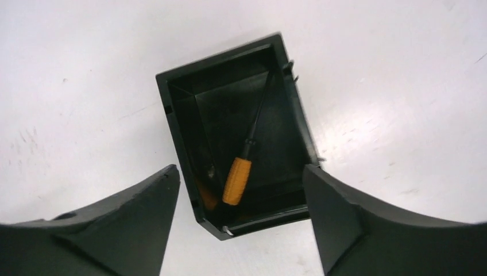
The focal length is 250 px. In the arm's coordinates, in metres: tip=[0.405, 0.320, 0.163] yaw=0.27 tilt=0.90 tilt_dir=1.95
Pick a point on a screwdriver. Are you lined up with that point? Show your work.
Screwdriver: at (237, 178)
Where the gripper would land if it went straight down: (258, 154)
Gap right in the image ≈ -0.021 m
Gap up in the image ≈ -0.025 m
Image right, in the arm's axes = (cos(yaw), sin(yaw)) = (cos(0.27), sin(0.27)) = (0.964, 0.267)
Image up, in the arm's axes = (-sin(yaw), cos(yaw)) = (-0.267, 0.964)
Move = gap right × image right + gap up × image up = -0.021 × (0.964, 0.267) + (-0.025) × (-0.267, 0.964) = (-0.014, -0.030) m
New position = tip + move = (0.405, 0.320) + (-0.014, -0.030) = (0.391, 0.290) m
Length of the move = √((-0.014)² + (-0.030)²) = 0.033 m
Lined up (within 0.02 m)? 0.033 ≥ 0.02, so no
